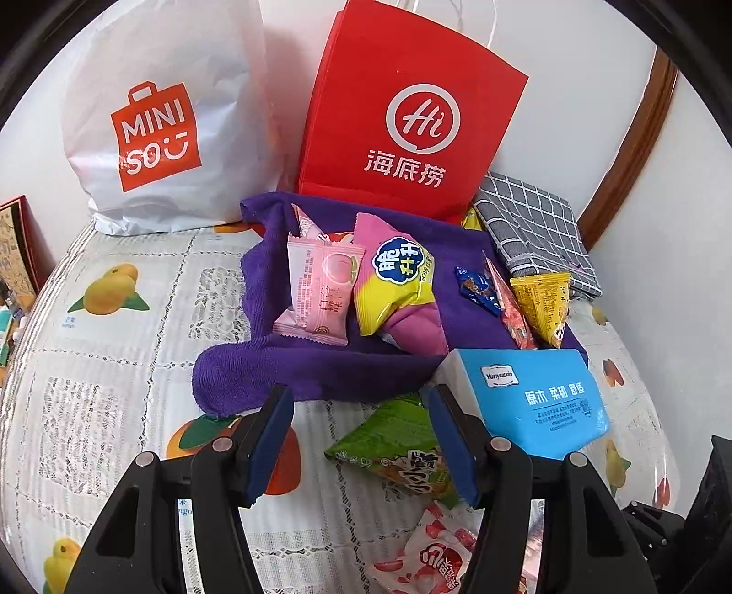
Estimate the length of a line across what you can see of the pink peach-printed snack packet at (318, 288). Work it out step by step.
Actual span ≈ 7.0 cm
Edges: (310, 339), (326, 241)
Span in pixels = √((326 − 310)² + (339 − 241)²) = 99 px
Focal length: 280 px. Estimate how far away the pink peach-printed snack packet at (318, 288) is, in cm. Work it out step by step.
Distance = focal length × actual span / span in pixels = 280 × 7.0 / 99 = 19.8 cm
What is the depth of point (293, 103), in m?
0.28
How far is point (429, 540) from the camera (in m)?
0.12
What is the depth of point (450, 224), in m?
0.34
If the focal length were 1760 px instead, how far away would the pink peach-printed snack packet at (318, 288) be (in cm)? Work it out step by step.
Distance = focal length × actual span / span in pixels = 1760 × 7.0 / 99 = 124.4 cm
